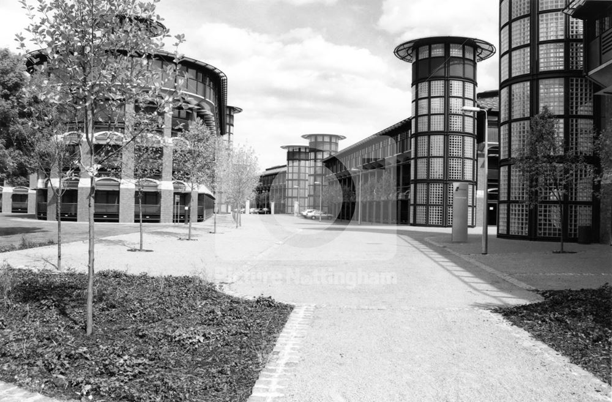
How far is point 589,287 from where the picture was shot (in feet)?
32.8

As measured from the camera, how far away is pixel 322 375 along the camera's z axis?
4566 millimetres

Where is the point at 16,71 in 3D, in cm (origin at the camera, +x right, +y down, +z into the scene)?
(-1081, -482, 1728)

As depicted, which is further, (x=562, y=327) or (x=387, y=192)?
(x=387, y=192)

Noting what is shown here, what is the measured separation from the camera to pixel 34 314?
20.8 ft

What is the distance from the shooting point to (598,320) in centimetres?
661

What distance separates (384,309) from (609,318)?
325 centimetres

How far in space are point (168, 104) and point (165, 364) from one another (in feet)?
10.1

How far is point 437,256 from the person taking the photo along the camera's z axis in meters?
16.9

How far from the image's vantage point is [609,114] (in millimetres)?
23453

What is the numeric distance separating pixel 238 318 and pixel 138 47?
12.7 feet

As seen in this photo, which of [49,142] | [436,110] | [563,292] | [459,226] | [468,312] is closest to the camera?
[468,312]

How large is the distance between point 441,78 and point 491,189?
14562 mm

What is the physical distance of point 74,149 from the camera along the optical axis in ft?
55.3

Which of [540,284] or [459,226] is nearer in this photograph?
[540,284]

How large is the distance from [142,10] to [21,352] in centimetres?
419

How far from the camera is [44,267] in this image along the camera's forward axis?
1114 cm

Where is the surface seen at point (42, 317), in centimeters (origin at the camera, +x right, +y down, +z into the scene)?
(-354, 156, 622)

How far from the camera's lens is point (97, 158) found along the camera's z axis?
22.4 ft

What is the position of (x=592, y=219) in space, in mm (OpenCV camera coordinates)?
(14674, 942, 23766)

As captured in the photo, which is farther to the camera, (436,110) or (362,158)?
(362,158)

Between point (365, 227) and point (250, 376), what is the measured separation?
3700 cm

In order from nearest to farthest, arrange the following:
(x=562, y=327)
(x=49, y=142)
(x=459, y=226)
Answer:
(x=562, y=327) < (x=49, y=142) < (x=459, y=226)
